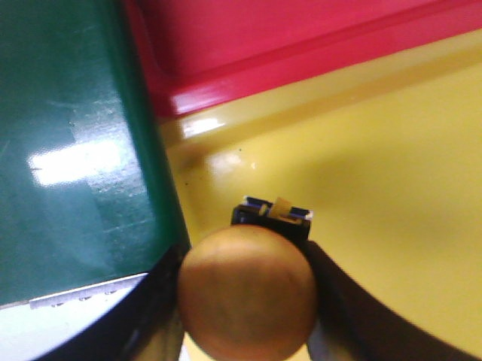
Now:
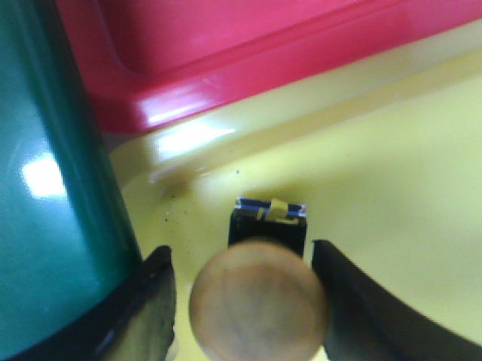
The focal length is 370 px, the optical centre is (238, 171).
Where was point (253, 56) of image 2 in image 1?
[255, 68]
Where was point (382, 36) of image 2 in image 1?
[342, 58]
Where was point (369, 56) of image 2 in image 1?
[333, 71]
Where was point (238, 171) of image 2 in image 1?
[241, 149]
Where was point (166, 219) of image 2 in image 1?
[186, 183]
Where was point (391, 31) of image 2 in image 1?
[349, 55]
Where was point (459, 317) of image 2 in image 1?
[397, 263]
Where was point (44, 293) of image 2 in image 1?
[116, 213]
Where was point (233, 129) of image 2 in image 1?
[239, 117]
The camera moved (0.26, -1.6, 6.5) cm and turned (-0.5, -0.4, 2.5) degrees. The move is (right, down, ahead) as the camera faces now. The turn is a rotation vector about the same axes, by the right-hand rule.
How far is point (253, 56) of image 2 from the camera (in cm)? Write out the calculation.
Match in image 1: (255, 68)
Lens distortion: small
Without the rotation = (255, 68) rotated by (0.5, 0.4, -2.5) degrees = (253, 64)
Shift in y = 64 - 56 = 8 px, too small to triangulate
Estimated depth ~ 14.8 cm
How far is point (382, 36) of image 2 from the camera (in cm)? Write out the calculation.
Match in image 1: (342, 58)
Lens distortion: small
Without the rotation = (342, 58) rotated by (0.5, 0.4, -2.5) degrees = (340, 50)
Shift in x = 340 - 382 = -42 px
Pixels from centre = 340 - 238 = 102 px
Depth = (focal length * move right - pixels from centre * move ahead) / shift = (370 * 0.26 - 102 * 6.5) / (-42) = (96.2 - 663) / (-42) = -566.8 / (-42) = 13.5 cm
